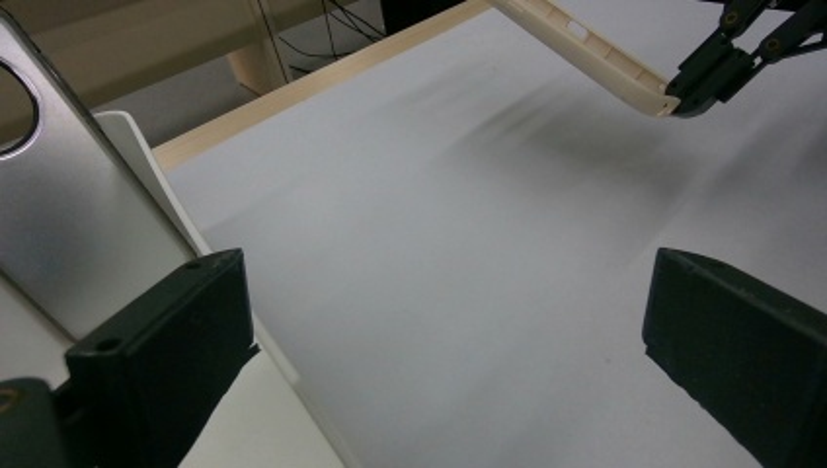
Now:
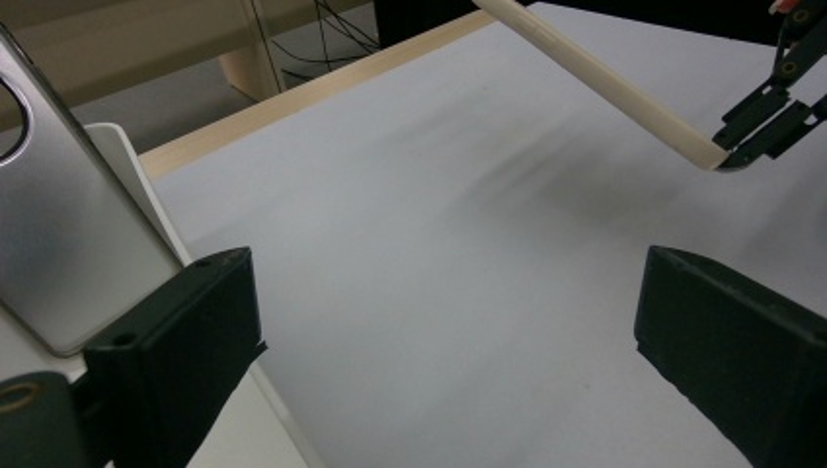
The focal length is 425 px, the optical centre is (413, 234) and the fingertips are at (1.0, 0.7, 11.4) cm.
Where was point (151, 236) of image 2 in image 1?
[164, 225]
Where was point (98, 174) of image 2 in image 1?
[109, 162]
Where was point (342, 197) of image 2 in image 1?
[352, 179]
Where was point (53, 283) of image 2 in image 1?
[70, 272]
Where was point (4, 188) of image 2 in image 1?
[17, 177]
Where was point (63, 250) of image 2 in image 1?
[78, 239]
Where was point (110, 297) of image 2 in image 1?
[127, 286]
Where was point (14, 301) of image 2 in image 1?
[33, 290]
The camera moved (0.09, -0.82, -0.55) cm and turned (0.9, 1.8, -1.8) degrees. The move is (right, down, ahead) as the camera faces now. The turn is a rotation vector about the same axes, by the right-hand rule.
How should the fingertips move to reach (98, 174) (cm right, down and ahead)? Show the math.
Same point in image 1: (109, 162)
Lens distortion: small
Corrected for the turn = (109, 162) rotated by (-0.9, -1.8, 1.8) degrees = (92, 157)
Shift in y = 157 - 174 = -17 px
Pixels from centre = 157 - 234 = -77 px
Depth = (focal length * move down - pixels from centre * move ahead) / shift = (425 * (-0.82) - (-77) * (-0.55)) / (-17) = (-348.5 - 42.35) / (-17) = -390.85 / (-17) = 23.0 cm
Right of the camera ~ -17.3 cm
Down from the camera ~ -3.3 cm
From the fingertips = (right, down, depth) - fingertips = (-17.3, -3.3, 23.0) - (1.0, 0.7, 11.4) = (-18.3, -4.0, 11.6) cm
Between the fingers? no
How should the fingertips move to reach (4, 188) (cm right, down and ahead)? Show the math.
Same point in image 1: (17, 177)
Lens distortion: small
Corrected for the turn = (17, 177) rotated by (-0.9, -1.8, 1.8) degrees = (-6, 169)
Shift in y = 169 - 188 = -19 px
Pixels from centre = 169 - 234 = -65 px
Depth = (focal length * move down - pixels from centre * move ahead) / shift = (425 * (-0.82) - (-65) * (-0.55)) / (-19) = (-348.5 - 35.75) / (-19) = -384.25 / (-19) = 20.2 cm
Right of the camera ~ -19.6 cm
Down from the camera ~ -2.2 cm
From the fingertips = (right, down, depth) - fingertips = (-19.6, -2.2, 20.2) - (1.0, 0.7, 11.4) = (-20.6, -2.9, 8.8) cm
Between the fingers? no
